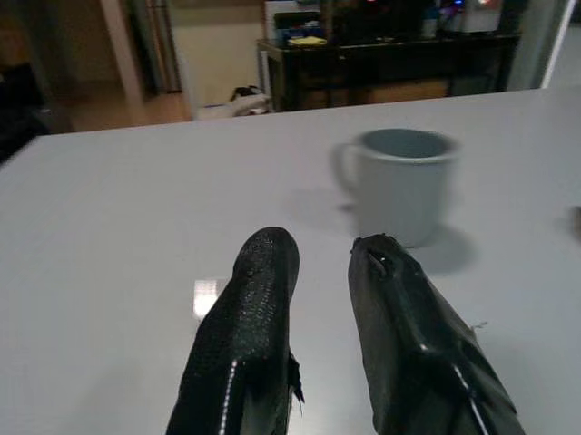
* **depth reading for the point at (263, 287):** 69 mm
* **the point at (374, 260) camera depth:** 79 mm
* **the point at (285, 346) depth (from camera):** 65 mm
